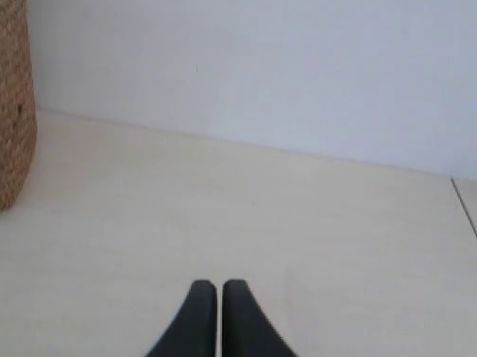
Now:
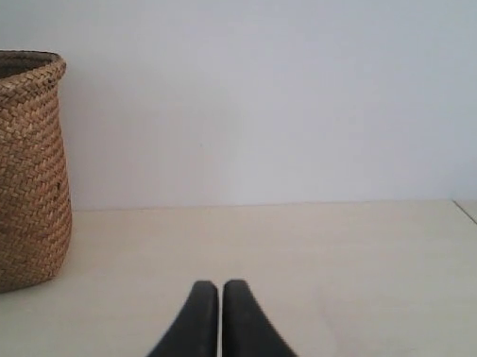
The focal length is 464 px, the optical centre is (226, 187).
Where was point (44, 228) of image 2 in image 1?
[0, 159]
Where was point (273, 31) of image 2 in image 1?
out of view
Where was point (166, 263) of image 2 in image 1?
[138, 207]
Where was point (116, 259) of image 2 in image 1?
[83, 191]
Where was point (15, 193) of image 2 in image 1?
out of view
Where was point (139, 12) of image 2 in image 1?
out of view
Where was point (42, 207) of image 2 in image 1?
out of view
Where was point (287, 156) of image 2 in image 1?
[292, 98]
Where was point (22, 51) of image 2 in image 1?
out of view
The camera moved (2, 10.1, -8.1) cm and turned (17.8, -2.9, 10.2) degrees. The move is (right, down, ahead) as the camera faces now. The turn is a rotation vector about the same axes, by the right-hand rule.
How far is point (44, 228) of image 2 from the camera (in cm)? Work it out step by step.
Match in image 1: (0, 159)
Lens distortion: small
Corrected for the turn = (0, 159) rotated by (-17.8, 2.9, -10.2) degrees = (31, 344)
Shift in y = 344 - 228 = 116 px
Pixels from centre = 344 - 187 = 157 px
Depth = (focal length * move down - pixels from centre * move ahead) / shift = (464 * 10.1 - 157 * (-8.1)) / 116 = (4686.4 - (-1271.7)) / 116 = 5958.1 / 116 = 51.4 cm
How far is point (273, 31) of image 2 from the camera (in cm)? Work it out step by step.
Match in image 1: out of view, so can't triangulate
Depth ~ 59.4 cm
